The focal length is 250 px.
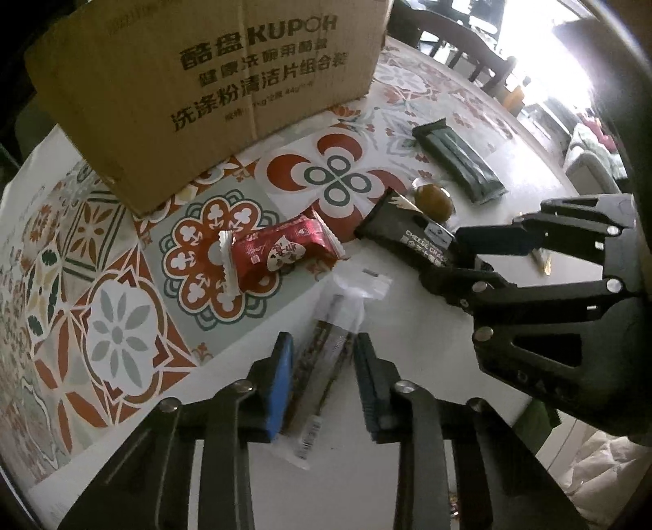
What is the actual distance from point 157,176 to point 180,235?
0.04m

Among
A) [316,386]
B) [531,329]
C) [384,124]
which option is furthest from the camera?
[384,124]

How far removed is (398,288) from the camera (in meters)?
0.14

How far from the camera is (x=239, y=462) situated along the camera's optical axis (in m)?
0.04

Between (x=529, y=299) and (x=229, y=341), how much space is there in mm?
138

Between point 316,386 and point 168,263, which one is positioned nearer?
point 316,386

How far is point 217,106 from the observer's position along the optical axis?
0.11 meters

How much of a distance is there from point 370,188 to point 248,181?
0.08 meters

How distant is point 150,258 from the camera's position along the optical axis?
134 millimetres

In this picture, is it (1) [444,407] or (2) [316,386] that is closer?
(1) [444,407]

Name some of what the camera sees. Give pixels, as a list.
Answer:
- clear stick packet (326, 359)

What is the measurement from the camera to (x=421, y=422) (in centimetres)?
5.4

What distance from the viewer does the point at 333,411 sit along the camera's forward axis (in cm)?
11.7

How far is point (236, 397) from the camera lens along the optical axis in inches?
2.58

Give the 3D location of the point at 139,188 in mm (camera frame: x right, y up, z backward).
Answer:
(-113, 54, -116)

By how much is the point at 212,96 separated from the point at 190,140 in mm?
31

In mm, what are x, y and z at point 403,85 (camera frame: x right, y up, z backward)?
(93, 221, -215)

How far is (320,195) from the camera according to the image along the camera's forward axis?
155 millimetres
